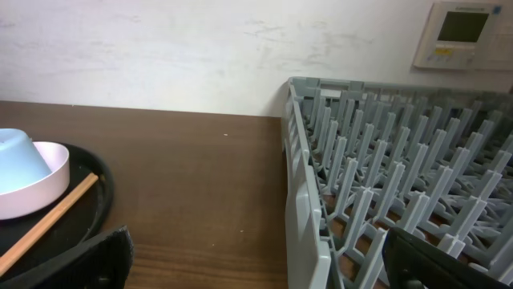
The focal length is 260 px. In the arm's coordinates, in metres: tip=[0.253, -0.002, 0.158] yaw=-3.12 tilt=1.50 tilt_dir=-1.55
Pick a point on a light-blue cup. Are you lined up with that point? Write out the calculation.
Light-blue cup: pixel (24, 167)
Where the gripper would land, going straight down: below the picture
Gap right in the picture ≈ -0.263 m
Gap up in the picture ≈ 0.181 m
Picture right, in the arm's axes = (cos(yaw), sin(yaw)) = (cos(-3.12), sin(-3.12)) = (-1.000, -0.022)
Picture up, in the arm's axes = (-sin(yaw), cos(yaw)) = (0.022, -1.000)
Move = gap right × picture right + gap up × picture up = -0.263 × (-1.000, -0.022) + 0.181 × (0.022, -1.000) = (0.267, -0.175) m
New position = tip + move = (0.253, -0.002) + (0.267, -0.175) = (0.520, -0.177) m
Length of the move = √(0.267² + (-0.175)²) = 0.319 m
Lined up (within 0.02 m)? 0.319 ≥ 0.02, so no
